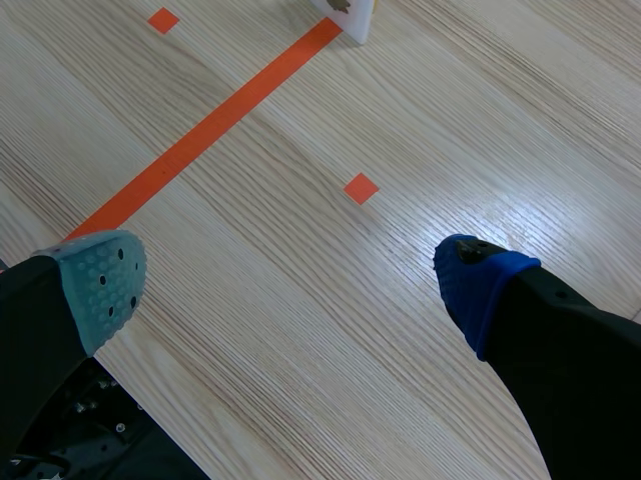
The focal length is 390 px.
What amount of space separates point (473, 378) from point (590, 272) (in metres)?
0.12

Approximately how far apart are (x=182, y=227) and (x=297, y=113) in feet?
0.42

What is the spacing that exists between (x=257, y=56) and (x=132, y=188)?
0.489ft

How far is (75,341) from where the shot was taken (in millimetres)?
88

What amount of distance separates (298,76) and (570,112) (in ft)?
0.77

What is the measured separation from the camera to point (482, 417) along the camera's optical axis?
10.22 inches

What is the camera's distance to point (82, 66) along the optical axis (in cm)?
31.3

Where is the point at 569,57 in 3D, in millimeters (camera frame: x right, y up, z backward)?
(219, 163, -349)

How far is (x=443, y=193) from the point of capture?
30.3 cm

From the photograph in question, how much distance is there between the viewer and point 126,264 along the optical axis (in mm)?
104

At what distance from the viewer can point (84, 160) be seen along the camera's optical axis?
0.29 m

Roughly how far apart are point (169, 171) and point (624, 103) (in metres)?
0.39

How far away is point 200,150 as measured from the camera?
29.9 cm

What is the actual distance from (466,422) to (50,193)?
1.093 ft

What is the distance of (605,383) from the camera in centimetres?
6.4

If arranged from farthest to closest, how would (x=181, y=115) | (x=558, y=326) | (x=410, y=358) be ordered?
(x=181, y=115), (x=410, y=358), (x=558, y=326)

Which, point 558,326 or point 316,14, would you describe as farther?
point 316,14

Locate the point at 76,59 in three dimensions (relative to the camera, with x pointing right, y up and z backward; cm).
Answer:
(-20.3, 14.6, -31.5)

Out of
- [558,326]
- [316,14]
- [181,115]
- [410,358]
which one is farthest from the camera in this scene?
[316,14]

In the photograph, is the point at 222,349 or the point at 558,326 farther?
the point at 222,349

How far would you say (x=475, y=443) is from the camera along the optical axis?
0.26m

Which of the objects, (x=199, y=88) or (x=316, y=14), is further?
(x=316, y=14)

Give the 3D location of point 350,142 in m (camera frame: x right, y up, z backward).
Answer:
(0.019, 0.075, -0.310)
